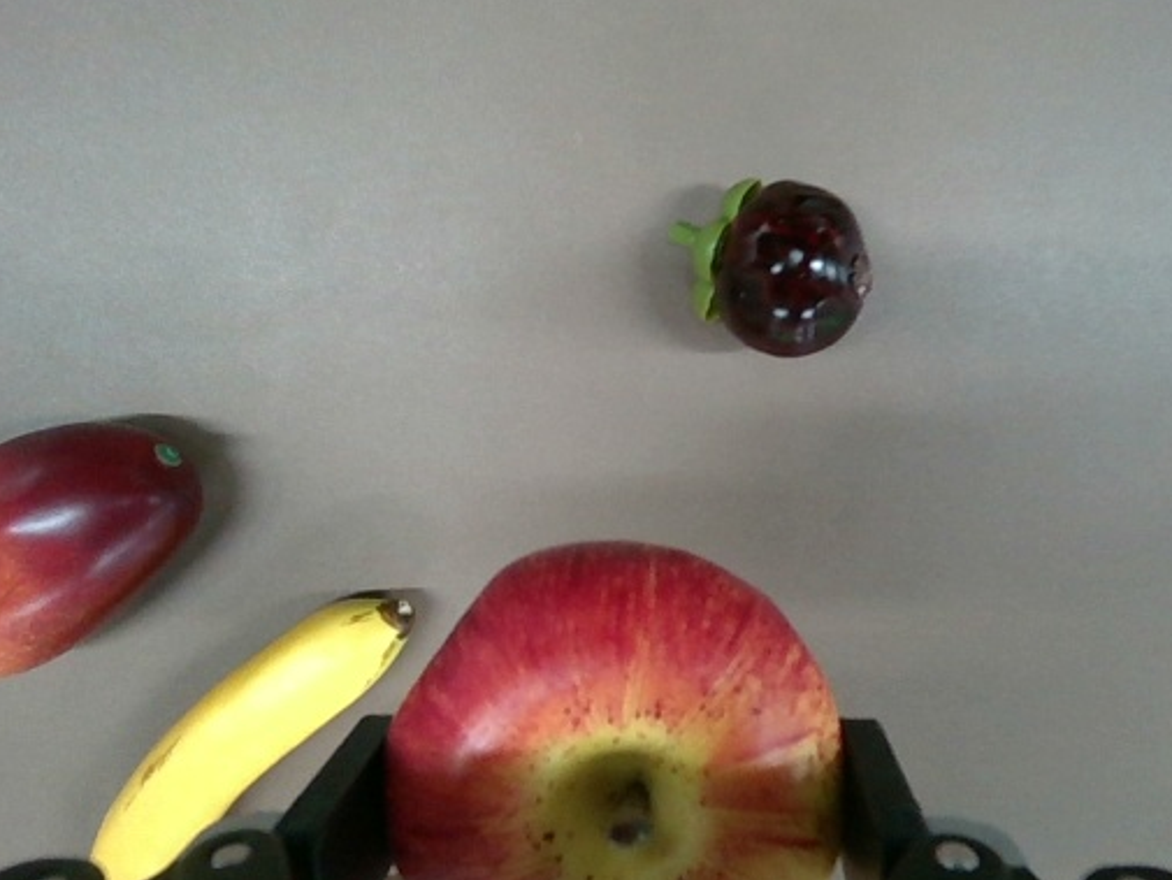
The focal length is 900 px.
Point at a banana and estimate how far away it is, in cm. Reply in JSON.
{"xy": [321, 667], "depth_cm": 32.8}
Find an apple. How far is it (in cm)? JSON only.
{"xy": [613, 741], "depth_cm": 12.5}
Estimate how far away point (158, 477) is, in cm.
30.1
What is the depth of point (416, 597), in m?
0.360
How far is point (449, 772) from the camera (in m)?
0.126
